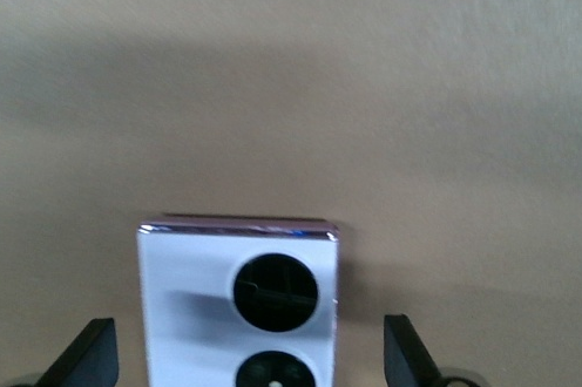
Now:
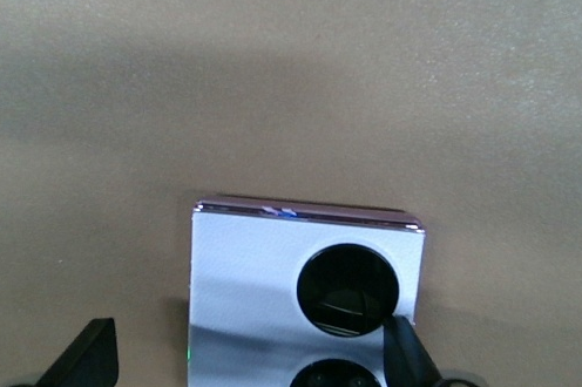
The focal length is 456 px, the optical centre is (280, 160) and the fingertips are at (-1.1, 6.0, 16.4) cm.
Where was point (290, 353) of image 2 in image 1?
[232, 348]
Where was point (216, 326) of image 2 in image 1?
[168, 327]
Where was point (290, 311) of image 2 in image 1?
[228, 312]
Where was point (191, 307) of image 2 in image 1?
[146, 313]
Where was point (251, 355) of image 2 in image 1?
[201, 351]
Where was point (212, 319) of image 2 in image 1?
[165, 322]
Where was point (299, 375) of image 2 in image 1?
[242, 366]
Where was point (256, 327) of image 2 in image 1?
[201, 327]
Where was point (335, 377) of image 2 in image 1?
[271, 365]
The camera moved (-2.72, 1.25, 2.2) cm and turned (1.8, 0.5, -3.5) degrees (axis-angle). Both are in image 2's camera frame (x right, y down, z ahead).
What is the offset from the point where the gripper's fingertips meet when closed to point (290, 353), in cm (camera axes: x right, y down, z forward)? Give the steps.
Same point in image 1: (232, 348)
Lens distortion: small
With the camera's turn undone = (232, 348) rotated by (-1.8, -0.5, 3.5) degrees = (215, 362)
Shift in x = 215 − 290 = -75 px
Pixels from centre = 215 − 280 = -65 px
Depth = (focal length × move right − pixels from centre × move ahead) / shift = (456 × (-2.72) − (-65) × 2.2) / (-75) = (-1240.32 − (-143)) / (-75) = -1097.32 / (-75) = 14.6 cm
Right of the camera = (x − centre x) × depth / focal length = (290 − 280) × 14.6 / 456 = 0.3 cm
Down from the camera = (y − centre y) × depth / focal length = (353 − 160) × 14.6 / 456 = 6.2 cm
From the fingertips = (right, down, depth) − fingertips = (0.3, 6.2, 14.6) − (-1.1, 6.0, 16.4) = (1.4, 0.2, -1.8) cm
Would the fingertips close on that exact spot? yes
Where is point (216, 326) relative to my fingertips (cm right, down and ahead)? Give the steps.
Same point in image 1: (168, 327)
Lens distortion: small
With the camera's turn undone = (168, 327) rotated by (-1.8, -0.5, 3.5) degrees = (152, 336)
Shift in x = 152 − 216 = -64 px
Pixels from centre = 152 − 280 = -128 px
Depth = (focal length × move right − pixels from centre × move ahead) / shift = (456 × (-2.72) − (-128) × 2.2) / (-64) = (-1240.32 − (-281.6)) / (-64) = -958.72 / (-64) = 15.0 cm
Right of the camera = (x − centre x) × depth / focal length = (216 − 280) × 15.0 / 456 = -2.1 cm
Down from the camera = (y − centre y) × depth / focal length = (326 − 160) × 15.0 / 456 = 5.5 cm
From the fingertips = (right, down, depth) − fingertips = (-2.1, 5.5, 15.0) − (-1.1, 6.0, 16.4) = (-1.0, -0.5, -1.4) cm
Would the fingertips close on that exact spot? yes
